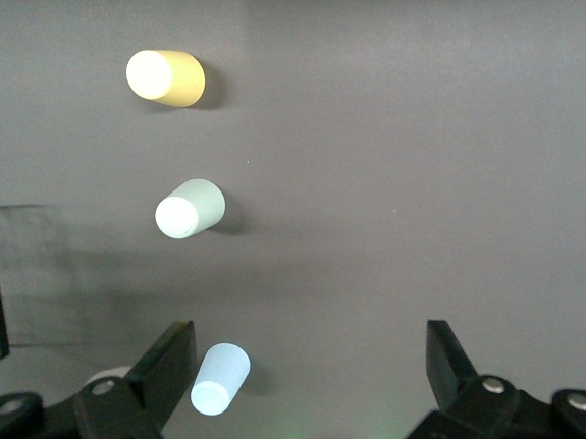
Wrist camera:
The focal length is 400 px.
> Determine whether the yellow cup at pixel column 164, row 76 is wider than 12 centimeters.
no
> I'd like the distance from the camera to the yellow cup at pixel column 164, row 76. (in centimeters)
46.8 centimeters
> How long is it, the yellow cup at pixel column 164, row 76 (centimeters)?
10.0 centimeters
